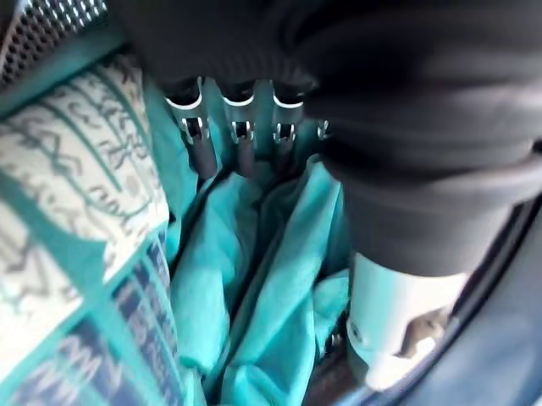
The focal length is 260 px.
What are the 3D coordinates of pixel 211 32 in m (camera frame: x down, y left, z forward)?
(-0.037, 0.013, 0.053)

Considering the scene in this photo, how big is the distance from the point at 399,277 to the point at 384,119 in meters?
0.044

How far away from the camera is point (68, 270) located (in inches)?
3.14

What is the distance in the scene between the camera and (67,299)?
0.079m

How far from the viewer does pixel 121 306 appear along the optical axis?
0.063m

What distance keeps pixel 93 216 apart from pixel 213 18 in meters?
0.074

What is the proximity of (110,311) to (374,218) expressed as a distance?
65 millimetres

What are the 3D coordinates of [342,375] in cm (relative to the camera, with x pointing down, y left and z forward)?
(7.4, -3.1, 12.4)

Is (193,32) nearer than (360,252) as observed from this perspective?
Yes

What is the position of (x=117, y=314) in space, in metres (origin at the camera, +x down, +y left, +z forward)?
(0.023, 0.038, 0.063)

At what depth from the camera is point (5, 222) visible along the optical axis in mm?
69

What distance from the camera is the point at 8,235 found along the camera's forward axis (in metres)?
0.070

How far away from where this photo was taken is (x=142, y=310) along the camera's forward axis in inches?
2.65

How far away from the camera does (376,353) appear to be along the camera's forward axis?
0.307 feet

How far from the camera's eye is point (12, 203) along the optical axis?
7.0 cm

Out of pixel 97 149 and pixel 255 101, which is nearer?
pixel 97 149

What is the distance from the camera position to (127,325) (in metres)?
0.066

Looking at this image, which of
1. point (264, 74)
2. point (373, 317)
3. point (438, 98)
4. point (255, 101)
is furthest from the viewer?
point (255, 101)

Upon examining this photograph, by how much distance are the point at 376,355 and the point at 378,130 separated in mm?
81

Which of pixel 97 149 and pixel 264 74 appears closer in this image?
pixel 264 74

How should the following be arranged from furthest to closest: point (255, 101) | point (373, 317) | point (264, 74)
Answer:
1. point (255, 101)
2. point (373, 317)
3. point (264, 74)

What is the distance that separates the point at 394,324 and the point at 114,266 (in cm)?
9.1

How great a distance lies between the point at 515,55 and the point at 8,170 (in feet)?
0.411
